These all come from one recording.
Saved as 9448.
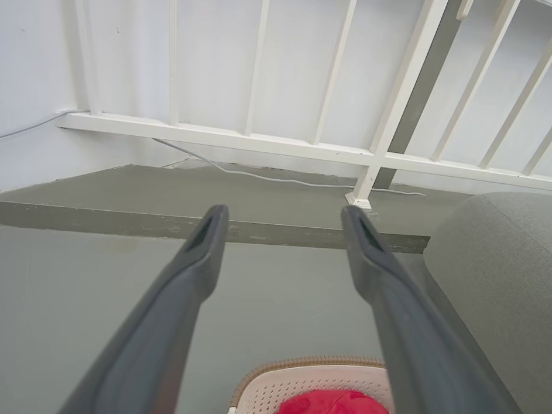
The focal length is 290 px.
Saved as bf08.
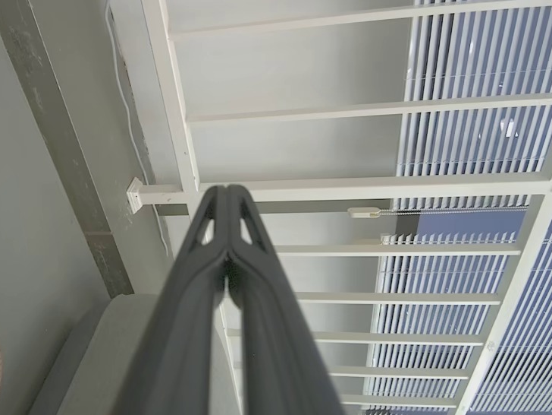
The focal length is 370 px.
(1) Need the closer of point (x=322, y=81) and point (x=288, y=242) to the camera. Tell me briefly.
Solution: The nearer one is point (x=322, y=81).
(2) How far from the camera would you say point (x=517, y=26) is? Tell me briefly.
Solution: It's 32.4 in away.
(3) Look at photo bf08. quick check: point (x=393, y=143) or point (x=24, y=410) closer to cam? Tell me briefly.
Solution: Point (x=24, y=410) is nearer the lens.
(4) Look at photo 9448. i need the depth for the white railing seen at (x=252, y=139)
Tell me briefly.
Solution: 30.3 in.
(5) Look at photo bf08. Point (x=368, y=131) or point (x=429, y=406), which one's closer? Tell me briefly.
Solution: Point (x=368, y=131) is nearer.
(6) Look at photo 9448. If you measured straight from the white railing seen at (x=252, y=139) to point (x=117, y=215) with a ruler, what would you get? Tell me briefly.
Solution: roughly 15.5 in
